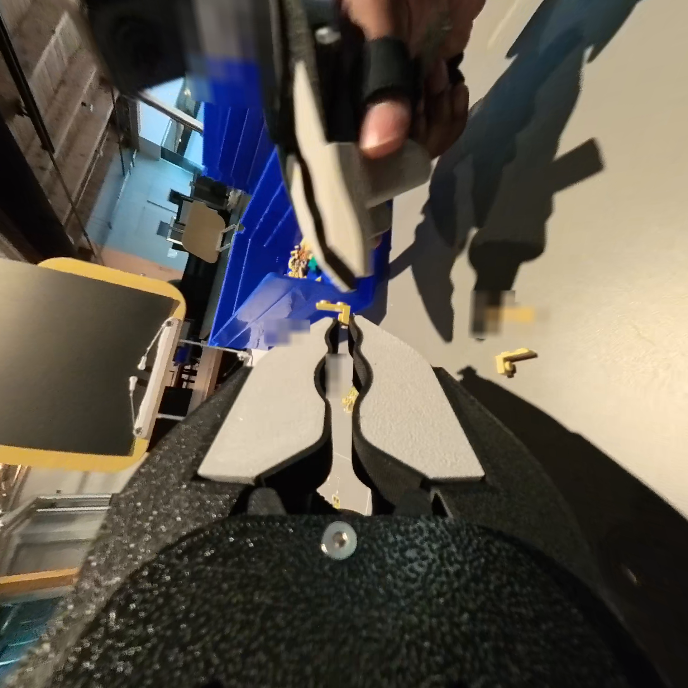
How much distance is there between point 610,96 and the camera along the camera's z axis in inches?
5.63

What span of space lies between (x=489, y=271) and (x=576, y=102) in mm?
96

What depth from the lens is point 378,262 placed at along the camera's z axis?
28.7 centimetres

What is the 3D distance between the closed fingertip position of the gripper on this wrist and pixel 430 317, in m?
0.092

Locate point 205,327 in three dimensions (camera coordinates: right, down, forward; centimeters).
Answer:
(-106.0, -12.7, 220.4)

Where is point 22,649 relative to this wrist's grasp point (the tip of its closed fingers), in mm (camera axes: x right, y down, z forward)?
(-4754, 4527, 4124)

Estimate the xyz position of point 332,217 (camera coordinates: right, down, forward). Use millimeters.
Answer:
(-5, -58, 132)

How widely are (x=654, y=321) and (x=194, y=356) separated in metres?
4.261

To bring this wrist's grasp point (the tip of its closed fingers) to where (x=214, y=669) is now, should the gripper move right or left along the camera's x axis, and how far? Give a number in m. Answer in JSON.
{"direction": "left", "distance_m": 0.016}

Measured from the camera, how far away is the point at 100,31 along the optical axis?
4.79 inches

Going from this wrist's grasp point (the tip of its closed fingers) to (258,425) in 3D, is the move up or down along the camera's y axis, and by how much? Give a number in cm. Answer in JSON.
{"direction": "down", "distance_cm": 3.2}

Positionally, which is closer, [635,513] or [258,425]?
[258,425]

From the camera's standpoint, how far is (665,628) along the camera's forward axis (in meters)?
0.092

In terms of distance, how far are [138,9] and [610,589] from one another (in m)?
0.295

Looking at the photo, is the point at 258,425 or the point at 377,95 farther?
the point at 377,95

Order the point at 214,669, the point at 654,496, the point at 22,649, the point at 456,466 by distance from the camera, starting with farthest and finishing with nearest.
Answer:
the point at 22,649, the point at 654,496, the point at 456,466, the point at 214,669

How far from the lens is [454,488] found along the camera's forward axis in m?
0.061

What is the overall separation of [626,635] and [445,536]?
2.7 cm

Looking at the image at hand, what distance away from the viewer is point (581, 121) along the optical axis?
153mm

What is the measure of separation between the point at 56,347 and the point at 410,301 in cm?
58.7

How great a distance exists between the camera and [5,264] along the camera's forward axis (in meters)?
0.476

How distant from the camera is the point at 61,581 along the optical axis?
15.314ft

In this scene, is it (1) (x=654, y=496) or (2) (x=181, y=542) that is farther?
(1) (x=654, y=496)

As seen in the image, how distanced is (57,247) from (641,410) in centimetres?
566.5

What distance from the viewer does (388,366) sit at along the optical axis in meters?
0.095

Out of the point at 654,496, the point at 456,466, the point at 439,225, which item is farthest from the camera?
the point at 439,225

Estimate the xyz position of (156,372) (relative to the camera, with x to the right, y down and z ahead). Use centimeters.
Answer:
(-32.7, 5.0, 50.3)
